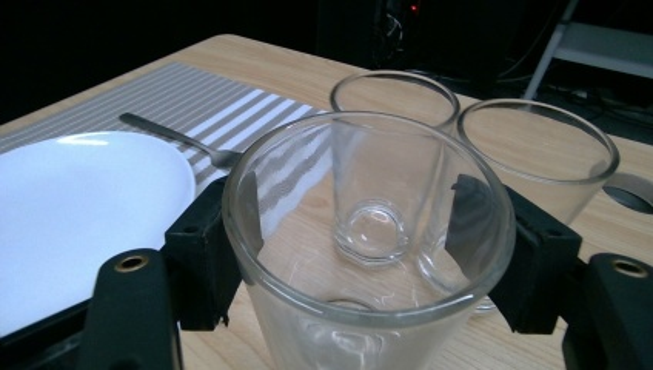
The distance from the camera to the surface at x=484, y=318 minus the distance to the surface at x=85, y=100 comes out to -18.5 centimeters.
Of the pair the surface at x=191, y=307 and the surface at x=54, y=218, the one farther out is the surface at x=54, y=218.
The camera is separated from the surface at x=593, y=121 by 149.0 centimeters.
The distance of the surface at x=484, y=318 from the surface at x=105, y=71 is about 126.8 centimeters.
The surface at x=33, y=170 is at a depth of 27.9 centimeters.
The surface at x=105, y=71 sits 107.1 centimeters from the camera.
